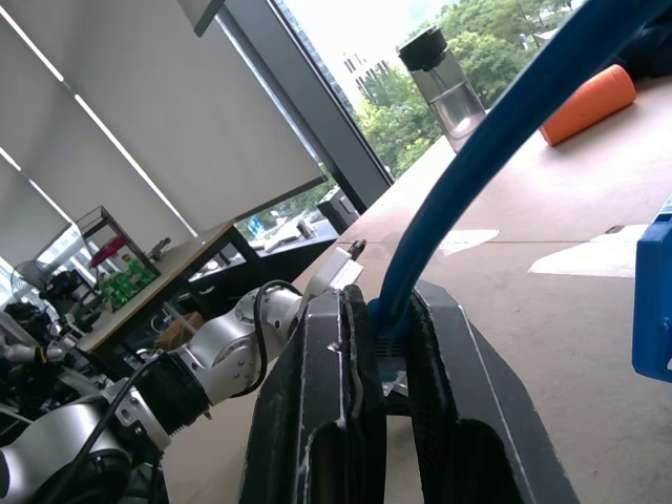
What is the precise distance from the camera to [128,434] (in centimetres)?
30.6

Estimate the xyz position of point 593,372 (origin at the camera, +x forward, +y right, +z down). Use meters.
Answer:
(0.235, 0.151, 0.069)

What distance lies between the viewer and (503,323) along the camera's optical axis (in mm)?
308

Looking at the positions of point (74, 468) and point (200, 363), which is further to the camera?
point (200, 363)

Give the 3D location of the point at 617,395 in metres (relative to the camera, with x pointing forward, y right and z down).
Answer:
(0.217, 0.152, 0.076)

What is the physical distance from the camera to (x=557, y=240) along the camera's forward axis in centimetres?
34.4

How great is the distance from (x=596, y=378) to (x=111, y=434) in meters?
0.32

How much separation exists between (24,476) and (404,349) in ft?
1.02

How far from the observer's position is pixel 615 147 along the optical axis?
40.1cm

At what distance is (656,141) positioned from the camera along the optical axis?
36.9 cm

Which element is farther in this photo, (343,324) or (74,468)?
(74,468)

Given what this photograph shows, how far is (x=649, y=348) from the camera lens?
0.529ft

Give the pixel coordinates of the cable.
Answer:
(503, 117)

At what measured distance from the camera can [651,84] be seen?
0.46m

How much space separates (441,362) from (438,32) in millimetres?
617

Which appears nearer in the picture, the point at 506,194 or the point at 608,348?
the point at 608,348

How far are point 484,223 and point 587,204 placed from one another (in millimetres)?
104

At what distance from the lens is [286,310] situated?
0.36 metres
